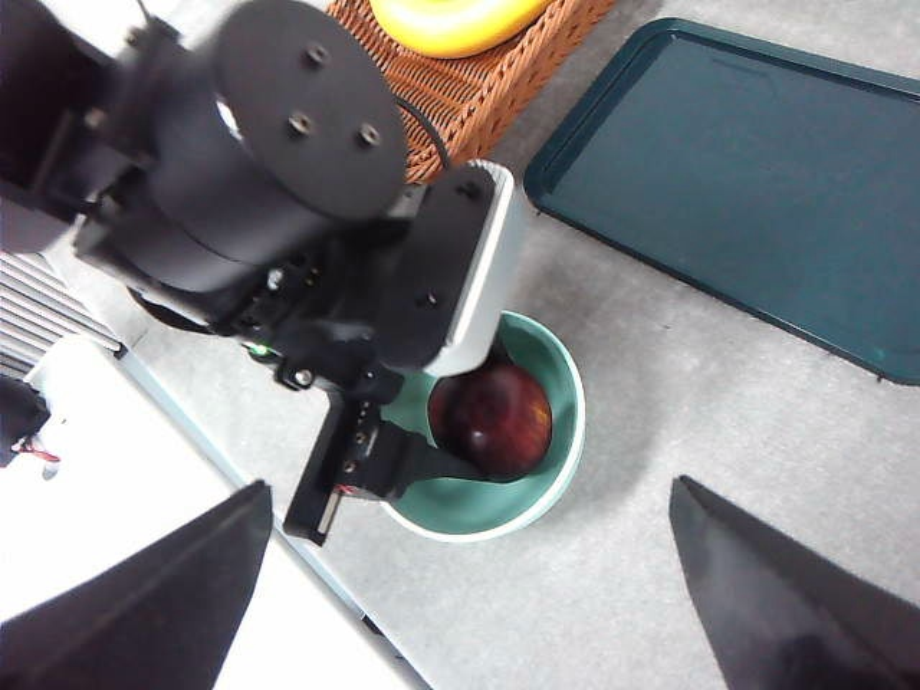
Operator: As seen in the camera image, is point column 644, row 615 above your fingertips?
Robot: No.
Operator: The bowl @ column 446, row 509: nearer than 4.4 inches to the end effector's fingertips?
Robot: No.
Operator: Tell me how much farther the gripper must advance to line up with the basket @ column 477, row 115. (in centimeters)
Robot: 31.5 centimeters.
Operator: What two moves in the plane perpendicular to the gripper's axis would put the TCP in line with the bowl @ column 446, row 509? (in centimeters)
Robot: Left 1.4 centimeters / down 12.8 centimeters.
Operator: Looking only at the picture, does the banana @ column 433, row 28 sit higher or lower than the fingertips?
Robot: Higher.
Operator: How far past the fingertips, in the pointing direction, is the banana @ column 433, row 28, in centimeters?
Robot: 40.8 centimeters.
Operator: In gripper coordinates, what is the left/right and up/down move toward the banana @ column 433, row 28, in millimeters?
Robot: Left 27 millimeters / up 113 millimeters.
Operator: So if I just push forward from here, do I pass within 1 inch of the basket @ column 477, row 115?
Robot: No.
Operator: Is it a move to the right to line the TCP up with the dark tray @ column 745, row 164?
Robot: Yes.
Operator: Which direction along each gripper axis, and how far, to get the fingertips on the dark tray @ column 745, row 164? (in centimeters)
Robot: Right 16.0 centimeters / up 3.2 centimeters / forward 29.0 centimeters.
